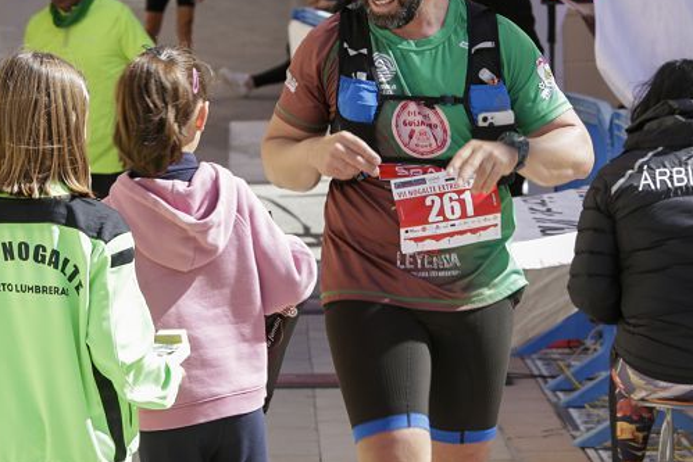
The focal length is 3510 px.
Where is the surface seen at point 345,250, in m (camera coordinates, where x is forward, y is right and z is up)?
(8.49, 0.00, -0.05)

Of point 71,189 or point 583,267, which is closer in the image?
point 71,189

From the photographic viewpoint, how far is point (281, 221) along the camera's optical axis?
77.3 feet

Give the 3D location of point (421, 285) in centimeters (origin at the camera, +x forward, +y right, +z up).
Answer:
(835, 18, -13)

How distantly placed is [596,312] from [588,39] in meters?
9.32

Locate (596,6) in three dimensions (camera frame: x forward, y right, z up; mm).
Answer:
(14912, 1058, 952)

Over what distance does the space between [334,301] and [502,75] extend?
0.68 metres

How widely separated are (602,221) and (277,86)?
22.7m

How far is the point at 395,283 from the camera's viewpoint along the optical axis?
8372mm

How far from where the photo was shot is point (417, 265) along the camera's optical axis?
8334 millimetres

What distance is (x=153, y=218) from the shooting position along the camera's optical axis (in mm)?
7756

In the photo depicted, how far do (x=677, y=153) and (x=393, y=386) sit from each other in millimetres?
2511

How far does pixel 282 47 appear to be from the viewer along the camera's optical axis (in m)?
35.2

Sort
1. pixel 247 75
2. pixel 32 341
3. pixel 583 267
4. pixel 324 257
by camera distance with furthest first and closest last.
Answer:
pixel 247 75 → pixel 583 267 → pixel 324 257 → pixel 32 341

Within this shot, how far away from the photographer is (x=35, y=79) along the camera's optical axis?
23.8 ft

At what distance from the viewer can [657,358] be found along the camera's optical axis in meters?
10.4

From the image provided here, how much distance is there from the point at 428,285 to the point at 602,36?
676 centimetres

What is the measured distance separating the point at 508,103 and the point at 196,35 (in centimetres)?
2749

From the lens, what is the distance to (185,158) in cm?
789

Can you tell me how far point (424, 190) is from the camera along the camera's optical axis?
826cm

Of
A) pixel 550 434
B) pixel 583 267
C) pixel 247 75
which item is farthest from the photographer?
pixel 247 75

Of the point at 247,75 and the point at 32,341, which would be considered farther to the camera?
the point at 247,75
